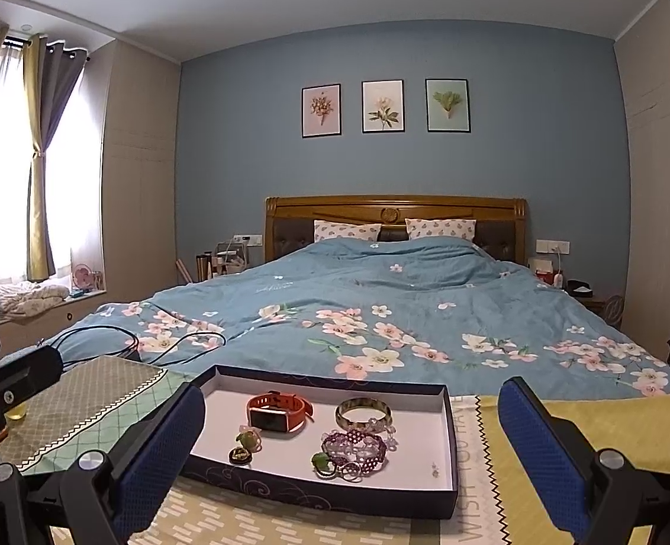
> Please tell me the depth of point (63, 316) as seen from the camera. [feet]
I'd estimate 6.1 feet.
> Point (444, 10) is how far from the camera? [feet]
Roughly 6.6 feet.
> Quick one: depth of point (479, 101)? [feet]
Maybe 7.2 feet.
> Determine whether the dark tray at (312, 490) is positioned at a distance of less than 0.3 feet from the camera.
no
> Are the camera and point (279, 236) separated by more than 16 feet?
no
